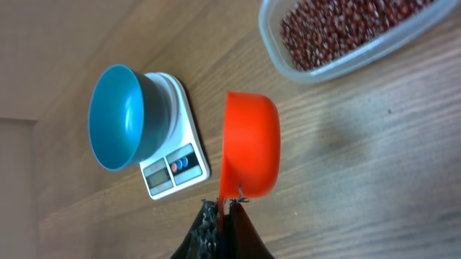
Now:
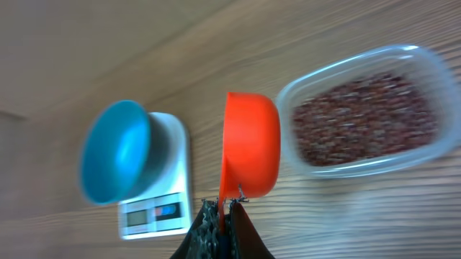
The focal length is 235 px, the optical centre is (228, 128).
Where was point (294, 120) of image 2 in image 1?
[281, 34]
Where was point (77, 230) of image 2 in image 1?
[111, 204]
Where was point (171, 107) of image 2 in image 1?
[164, 64]
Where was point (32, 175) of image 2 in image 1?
[59, 169]
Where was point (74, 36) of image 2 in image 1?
[47, 20]
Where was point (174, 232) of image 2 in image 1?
[193, 181]
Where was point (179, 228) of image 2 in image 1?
[196, 176]
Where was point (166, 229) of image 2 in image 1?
[184, 180]
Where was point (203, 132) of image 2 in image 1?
[197, 81]
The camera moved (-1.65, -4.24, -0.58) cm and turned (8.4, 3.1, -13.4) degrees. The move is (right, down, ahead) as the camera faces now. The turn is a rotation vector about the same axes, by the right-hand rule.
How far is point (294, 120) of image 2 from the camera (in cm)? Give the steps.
Match in image 1: (281, 34)
Lens distortion: small
Without the rotation = (281, 34) rotated by (-8.4, -3.1, 13.4) degrees = (281, 85)
Shift in y = 85 - 120 = -35 px
Pixels from centre = 85 - 128 = -43 px
Depth = (focal length × move down - pixels from centre × move ahead) / shift = (235 × (-4.24) - (-43) × (-0.58)) / (-35) = (-996.4 - 24.94) / (-35) = -1021.34 / (-35) = 29.2 cm
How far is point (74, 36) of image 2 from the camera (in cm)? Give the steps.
Match in image 1: (47, 20)
Lens distortion: small
Without the rotation = (47, 20) rotated by (-8.4, -3.1, 13.4) degrees = (65, 17)
Shift in y = 17 - 36 = -19 px
Pixels from centre = 17 - 128 = -111 px
Depth = (focal length × move down - pixels from centre × move ahead) / shift = (235 × (-4.24) - (-111) × (-0.58)) / (-19) = (-996.4 - 64.38) / (-19) = -1060.78 / (-19) = 55.8 cm
